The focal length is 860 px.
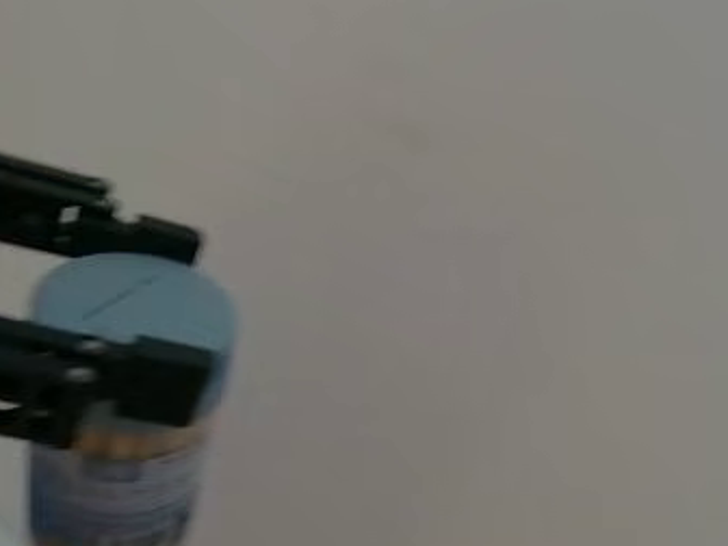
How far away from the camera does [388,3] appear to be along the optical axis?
47.3 cm

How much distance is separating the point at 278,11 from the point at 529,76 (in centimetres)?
16.5

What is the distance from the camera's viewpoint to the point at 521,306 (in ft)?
1.355

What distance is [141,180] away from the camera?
54.8 cm

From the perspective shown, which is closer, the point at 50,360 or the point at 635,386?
the point at 50,360

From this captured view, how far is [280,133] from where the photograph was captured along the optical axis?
1.638 ft

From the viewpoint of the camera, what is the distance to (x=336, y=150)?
479 millimetres

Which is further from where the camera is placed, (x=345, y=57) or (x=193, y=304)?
(x=345, y=57)

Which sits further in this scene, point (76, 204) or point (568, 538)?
point (568, 538)

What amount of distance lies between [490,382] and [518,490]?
54 mm

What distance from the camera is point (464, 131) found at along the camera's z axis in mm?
441

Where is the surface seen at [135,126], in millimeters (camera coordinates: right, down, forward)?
(-144, -92, 556)

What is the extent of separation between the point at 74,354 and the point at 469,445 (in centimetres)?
27.6

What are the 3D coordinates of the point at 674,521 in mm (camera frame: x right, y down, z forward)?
(137, 110, 363)

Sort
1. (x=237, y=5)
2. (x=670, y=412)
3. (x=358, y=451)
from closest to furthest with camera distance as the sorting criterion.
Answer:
(x=670, y=412)
(x=358, y=451)
(x=237, y=5)

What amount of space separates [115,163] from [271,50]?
0.131 metres

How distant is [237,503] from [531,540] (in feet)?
0.577

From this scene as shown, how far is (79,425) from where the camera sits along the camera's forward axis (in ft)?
0.577

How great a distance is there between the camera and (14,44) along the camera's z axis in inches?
24.43

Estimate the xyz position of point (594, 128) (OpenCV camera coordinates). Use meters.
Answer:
(0.110, -0.069, 0.405)

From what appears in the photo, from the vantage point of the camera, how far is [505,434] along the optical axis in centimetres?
40.9

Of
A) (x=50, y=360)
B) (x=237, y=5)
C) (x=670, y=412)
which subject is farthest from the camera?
(x=237, y=5)

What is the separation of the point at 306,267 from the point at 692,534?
0.797ft
